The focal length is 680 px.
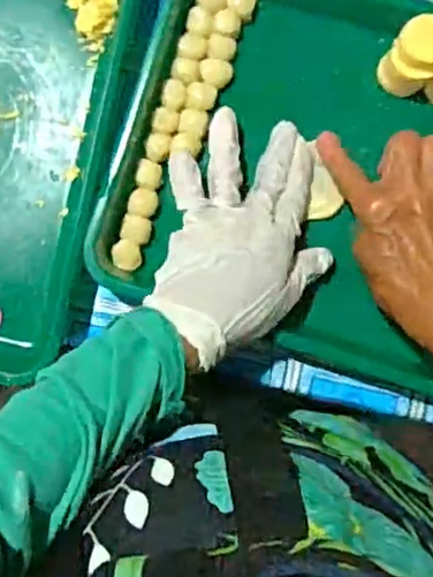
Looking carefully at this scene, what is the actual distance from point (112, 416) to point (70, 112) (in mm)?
261

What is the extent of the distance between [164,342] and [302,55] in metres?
0.29

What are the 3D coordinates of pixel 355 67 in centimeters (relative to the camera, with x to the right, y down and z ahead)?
(11.6, -18.6, 57.2)

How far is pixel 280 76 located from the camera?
22.41 inches

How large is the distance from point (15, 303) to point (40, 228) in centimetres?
6.2

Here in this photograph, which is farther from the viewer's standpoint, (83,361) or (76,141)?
(76,141)

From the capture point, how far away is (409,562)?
0.36m

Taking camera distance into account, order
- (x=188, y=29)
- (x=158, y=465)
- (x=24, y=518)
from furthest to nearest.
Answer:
(x=188, y=29)
(x=158, y=465)
(x=24, y=518)

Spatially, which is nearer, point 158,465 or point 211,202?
point 158,465

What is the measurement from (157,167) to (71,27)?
0.14 metres

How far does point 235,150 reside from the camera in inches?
19.87

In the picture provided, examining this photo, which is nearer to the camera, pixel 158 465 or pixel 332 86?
pixel 158 465

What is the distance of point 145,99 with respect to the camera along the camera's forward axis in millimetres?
502

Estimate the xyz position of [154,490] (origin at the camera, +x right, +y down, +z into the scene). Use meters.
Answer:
(-0.034, 0.104, 0.369)

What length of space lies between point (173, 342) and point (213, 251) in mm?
77

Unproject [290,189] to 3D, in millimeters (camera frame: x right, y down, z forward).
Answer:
(55, -75, 516)

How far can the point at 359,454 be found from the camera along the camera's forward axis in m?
0.50

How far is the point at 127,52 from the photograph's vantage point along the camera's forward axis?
19.95 inches

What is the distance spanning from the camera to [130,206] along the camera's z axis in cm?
52.2

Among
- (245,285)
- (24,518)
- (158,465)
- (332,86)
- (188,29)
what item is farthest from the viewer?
(332,86)

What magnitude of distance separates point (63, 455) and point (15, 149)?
26.8 cm

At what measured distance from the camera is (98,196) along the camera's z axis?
49.7cm

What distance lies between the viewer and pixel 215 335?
429 mm
